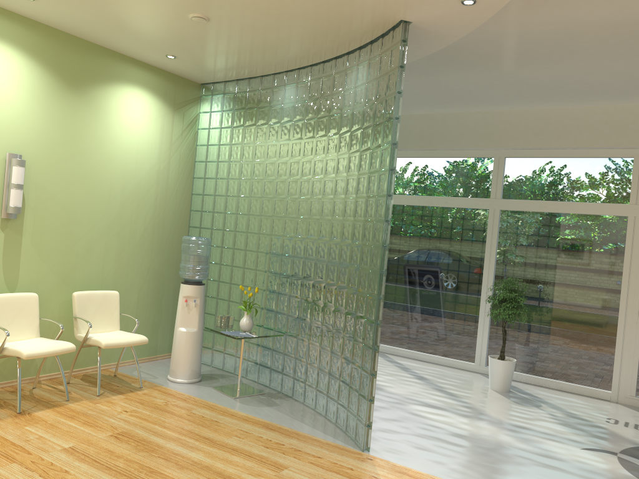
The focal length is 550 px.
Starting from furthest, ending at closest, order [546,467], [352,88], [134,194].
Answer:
1. [134,194]
2. [352,88]
3. [546,467]

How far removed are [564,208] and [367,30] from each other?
3827 millimetres

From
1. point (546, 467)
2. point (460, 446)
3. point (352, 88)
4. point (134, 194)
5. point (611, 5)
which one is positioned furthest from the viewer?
point (134, 194)

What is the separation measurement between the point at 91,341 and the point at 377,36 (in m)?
3.75

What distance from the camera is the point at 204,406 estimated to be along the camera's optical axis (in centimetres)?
503

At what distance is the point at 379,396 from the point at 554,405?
6.59 ft

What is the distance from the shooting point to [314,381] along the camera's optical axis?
5222mm

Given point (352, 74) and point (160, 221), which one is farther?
point (160, 221)

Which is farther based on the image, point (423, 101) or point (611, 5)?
point (423, 101)

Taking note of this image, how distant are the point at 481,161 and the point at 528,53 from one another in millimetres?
2514

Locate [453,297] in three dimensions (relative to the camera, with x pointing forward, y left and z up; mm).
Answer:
(7668, -1855, -808)

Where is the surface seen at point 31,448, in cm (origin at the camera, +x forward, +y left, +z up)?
(382, 199, -144)

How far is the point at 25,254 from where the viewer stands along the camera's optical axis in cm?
512

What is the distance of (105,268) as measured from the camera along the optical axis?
584 centimetres

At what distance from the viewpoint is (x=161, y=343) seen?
6571 millimetres

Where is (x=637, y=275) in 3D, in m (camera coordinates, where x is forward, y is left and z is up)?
(6.46, -3.71, -0.42)

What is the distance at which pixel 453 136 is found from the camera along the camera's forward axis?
7632 millimetres

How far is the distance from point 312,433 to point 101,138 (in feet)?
11.8

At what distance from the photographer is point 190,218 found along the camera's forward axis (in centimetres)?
677

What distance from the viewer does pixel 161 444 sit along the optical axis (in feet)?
13.4

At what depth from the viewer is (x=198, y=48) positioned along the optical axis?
212 inches

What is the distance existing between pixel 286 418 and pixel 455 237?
3.88 metres
